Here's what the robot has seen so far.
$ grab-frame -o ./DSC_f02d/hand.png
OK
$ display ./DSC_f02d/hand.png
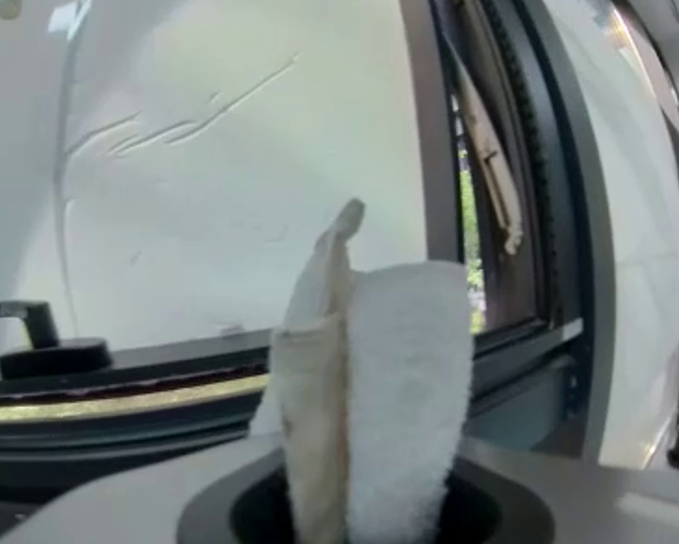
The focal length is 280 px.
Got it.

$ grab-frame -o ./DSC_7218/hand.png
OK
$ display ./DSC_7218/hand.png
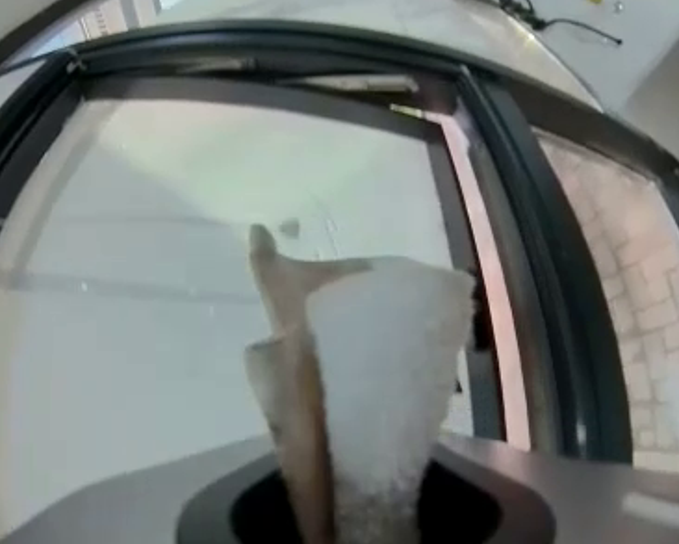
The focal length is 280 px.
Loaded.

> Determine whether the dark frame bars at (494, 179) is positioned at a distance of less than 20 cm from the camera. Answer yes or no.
no
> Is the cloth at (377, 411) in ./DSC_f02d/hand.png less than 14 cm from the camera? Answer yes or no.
yes
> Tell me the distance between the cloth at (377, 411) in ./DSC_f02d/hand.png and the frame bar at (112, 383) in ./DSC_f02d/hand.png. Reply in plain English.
The segment joining the cloth at (377, 411) in ./DSC_f02d/hand.png and the frame bar at (112, 383) in ./DSC_f02d/hand.png has a length of 17.6 cm.
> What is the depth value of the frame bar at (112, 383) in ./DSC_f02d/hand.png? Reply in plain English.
The distance from the camera to the frame bar at (112, 383) in ./DSC_f02d/hand.png is 14.2 cm.
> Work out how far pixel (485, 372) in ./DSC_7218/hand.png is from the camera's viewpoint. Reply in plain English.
The distance between the lens and pixel (485, 372) in ./DSC_7218/hand.png is 29.9 cm.
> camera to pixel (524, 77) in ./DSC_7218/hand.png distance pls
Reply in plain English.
The distance from the camera to pixel (524, 77) in ./DSC_7218/hand.png is 43.4 cm.
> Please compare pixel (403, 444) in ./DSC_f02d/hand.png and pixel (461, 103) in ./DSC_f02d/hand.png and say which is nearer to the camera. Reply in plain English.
Comparing how far pixel (403, 444) in ./DSC_f02d/hand.png and pixel (461, 103) in ./DSC_f02d/hand.png are from the camera, the nearer is pixel (403, 444) in ./DSC_f02d/hand.png.
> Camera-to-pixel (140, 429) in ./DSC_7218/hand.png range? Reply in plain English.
Along the camera's viewing axis, pixel (140, 429) in ./DSC_7218/hand.png is 22.2 cm out.
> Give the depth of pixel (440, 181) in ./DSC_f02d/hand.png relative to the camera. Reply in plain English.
Pixel (440, 181) in ./DSC_f02d/hand.png has a depth from the camera of 27.4 cm.
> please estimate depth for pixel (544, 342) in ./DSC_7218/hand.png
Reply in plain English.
Measured from the camera, pixel (544, 342) in ./DSC_7218/hand.png is 22.9 cm away.
